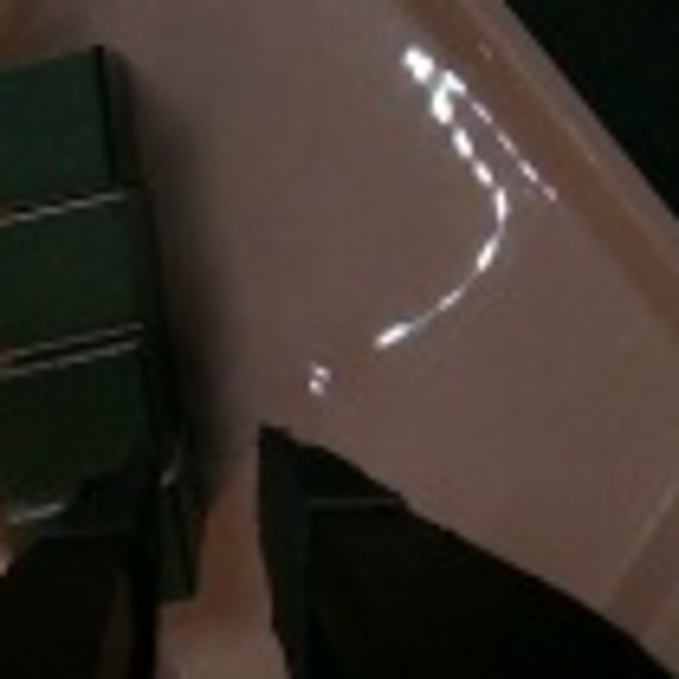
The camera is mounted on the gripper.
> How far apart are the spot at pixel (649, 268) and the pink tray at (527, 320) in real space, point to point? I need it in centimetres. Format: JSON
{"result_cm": 2.8}
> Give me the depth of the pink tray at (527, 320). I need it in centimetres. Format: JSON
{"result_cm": 24.9}
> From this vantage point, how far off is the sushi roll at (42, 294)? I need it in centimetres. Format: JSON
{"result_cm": 20.3}
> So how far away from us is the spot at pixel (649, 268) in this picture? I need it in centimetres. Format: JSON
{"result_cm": 24.3}
